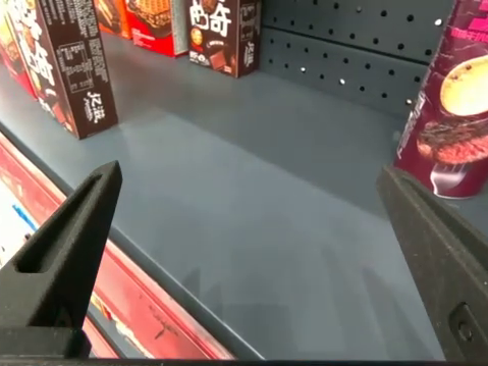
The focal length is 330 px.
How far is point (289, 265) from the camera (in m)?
0.230
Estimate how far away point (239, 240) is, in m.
0.246
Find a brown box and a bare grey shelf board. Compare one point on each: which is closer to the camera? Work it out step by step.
Brown box: pixel (223, 20), depth ≈ 41.6 cm
Bare grey shelf board: pixel (253, 224), depth ≈ 25.7 cm
Compare the depths: 25.7 < 41.6
Closer: bare grey shelf board
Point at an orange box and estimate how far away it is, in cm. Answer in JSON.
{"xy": [110, 27], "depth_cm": 56.0}
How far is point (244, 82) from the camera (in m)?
0.446
